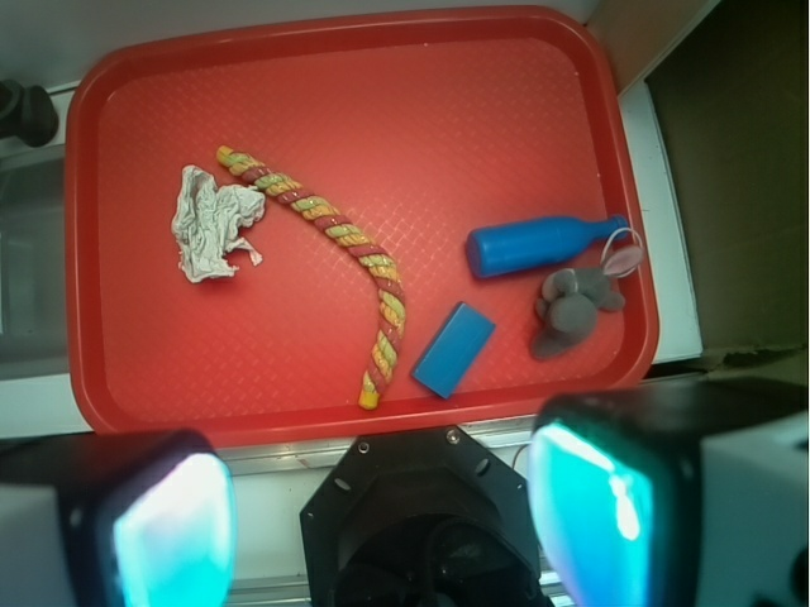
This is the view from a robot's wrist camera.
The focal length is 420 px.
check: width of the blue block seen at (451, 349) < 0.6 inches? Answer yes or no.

no

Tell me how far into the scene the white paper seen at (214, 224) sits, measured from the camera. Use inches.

10.8

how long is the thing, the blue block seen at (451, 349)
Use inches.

2.4

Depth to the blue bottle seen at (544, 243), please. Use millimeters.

275

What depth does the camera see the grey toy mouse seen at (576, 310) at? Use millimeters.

267

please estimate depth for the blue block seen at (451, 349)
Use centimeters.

28.1

